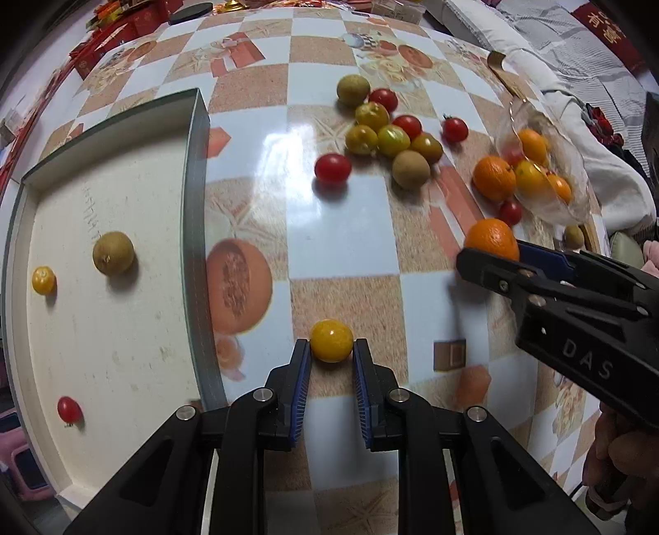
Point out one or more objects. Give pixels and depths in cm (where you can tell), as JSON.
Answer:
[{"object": "small yellow tomato", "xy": [332, 340], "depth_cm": 11.5}, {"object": "brown longan", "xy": [113, 252]}, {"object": "red tomato", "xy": [68, 410]}, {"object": "white tray", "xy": [123, 328], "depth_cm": 11.5}]

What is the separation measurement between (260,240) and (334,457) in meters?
0.136

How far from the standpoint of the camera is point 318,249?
0.473ft

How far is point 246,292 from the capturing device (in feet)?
0.442

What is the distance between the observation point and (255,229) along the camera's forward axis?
0.141m

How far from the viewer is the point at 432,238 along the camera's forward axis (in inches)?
6.16

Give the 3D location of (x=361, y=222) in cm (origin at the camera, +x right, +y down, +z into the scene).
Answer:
(1.8, -3.6, 15.1)

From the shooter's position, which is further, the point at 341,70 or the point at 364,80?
the point at 341,70

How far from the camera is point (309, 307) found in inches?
5.45

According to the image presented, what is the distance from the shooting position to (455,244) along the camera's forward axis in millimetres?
158

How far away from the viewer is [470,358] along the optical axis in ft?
0.483

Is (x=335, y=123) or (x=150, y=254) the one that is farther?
(x=335, y=123)

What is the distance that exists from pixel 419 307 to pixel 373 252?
44mm

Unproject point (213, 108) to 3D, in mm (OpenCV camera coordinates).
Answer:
(-94, -137, 151)

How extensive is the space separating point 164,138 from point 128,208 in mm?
59

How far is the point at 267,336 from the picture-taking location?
0.435ft

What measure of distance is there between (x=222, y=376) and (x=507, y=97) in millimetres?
440
